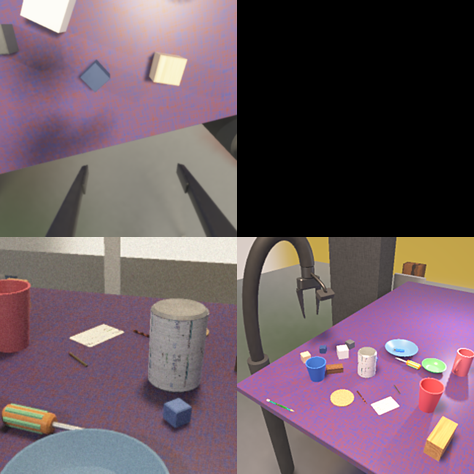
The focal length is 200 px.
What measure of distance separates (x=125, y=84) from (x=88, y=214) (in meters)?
1.65

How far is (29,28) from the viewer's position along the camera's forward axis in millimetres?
261

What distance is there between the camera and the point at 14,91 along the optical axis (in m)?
0.30

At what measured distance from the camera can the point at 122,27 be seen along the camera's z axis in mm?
268

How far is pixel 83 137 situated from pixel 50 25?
7.19 inches

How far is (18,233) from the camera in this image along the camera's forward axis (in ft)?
5.67

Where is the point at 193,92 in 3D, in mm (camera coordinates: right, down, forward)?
(117, -41, 314)

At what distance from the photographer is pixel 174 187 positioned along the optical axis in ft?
5.17

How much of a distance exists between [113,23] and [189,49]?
11.3cm

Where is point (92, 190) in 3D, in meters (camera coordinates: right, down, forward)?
(-0.208, 0.569, 1.548)

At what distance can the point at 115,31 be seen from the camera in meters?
0.27

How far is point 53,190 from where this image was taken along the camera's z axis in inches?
60.18

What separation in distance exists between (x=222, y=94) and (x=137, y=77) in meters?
0.14

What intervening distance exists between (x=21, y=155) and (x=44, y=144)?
0.166 ft

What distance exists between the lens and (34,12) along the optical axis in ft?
0.71

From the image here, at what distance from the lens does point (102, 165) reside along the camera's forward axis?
1446mm

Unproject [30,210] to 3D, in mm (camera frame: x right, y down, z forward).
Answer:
(-736, 773, 1615)
